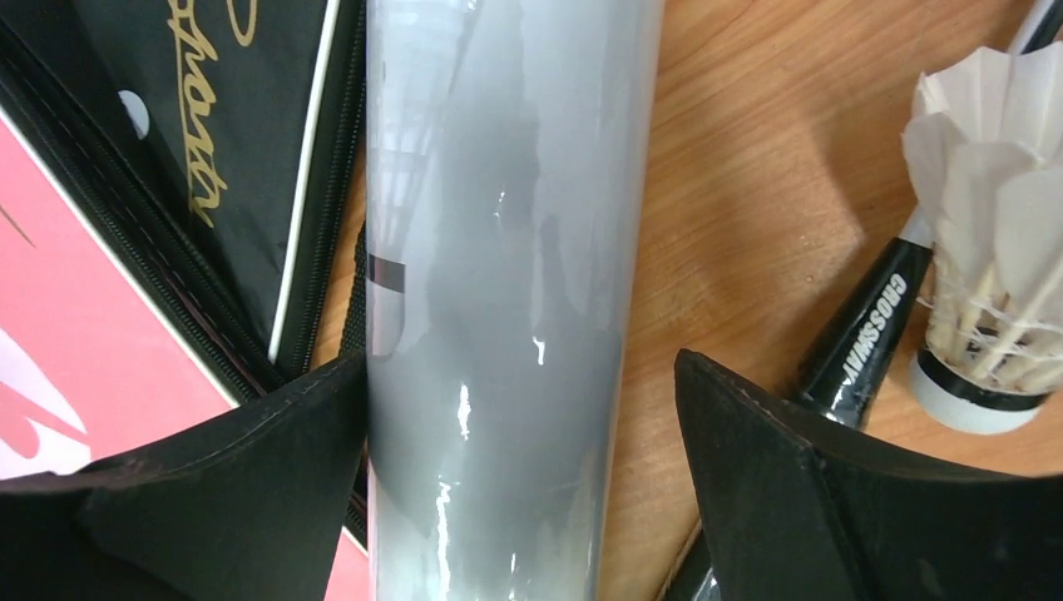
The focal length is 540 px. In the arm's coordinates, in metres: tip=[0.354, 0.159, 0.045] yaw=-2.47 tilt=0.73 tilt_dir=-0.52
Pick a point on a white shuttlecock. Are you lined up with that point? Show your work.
White shuttlecock: at (983, 132)
Where the gripper would land, going straight down: (504, 362)
Offset right in the picture ≈ 0.098 m
Offset up in the picture ≈ 0.057 m
Picture right, in the arm's axes = (cos(yaw), sin(yaw)) = (cos(-2.47), sin(-2.47)) = (-0.783, -0.622)
Picture up, in the arm's axes = (-sin(yaw), cos(yaw)) = (0.622, -0.783)
Move = offset right × picture right + offset up × picture up = 0.098 × (-0.783, -0.622) + 0.057 × (0.622, -0.783) = (-0.041, -0.106) m
Goal = tip + move = (0.354, 0.159) + (-0.041, -0.106) = (0.313, 0.053) m
Length of the move = √((-0.041)² + (-0.106)²) = 0.114 m
Lined up (within 0.02 m)? 0.114 ≥ 0.02, so no
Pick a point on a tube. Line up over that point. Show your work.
Tube: at (510, 80)
Where the gripper would land, going straight down: (504, 362)
Offset right in the picture ≈ 0.016 m
Offset up in the picture ≈ 0.067 m
Picture right, in the arm's axes = (cos(yaw), sin(yaw)) = (cos(-2.47), sin(-2.47)) = (-0.783, -0.622)
Picture up, in the arm's axes = (-sin(yaw), cos(yaw)) = (0.622, -0.783)
Move = offset right × picture right + offset up × picture up = 0.016 × (-0.783, -0.622) + 0.067 × (0.622, -0.783) = (0.029, -0.062) m
Goal = tip + move = (0.354, 0.159) + (0.029, -0.062) = (0.383, 0.097) m
Length of the move = √(0.029² + (-0.062)²) = 0.068 m
Already lined up (within 0.02 m)? 0.068 ≥ 0.02, so no
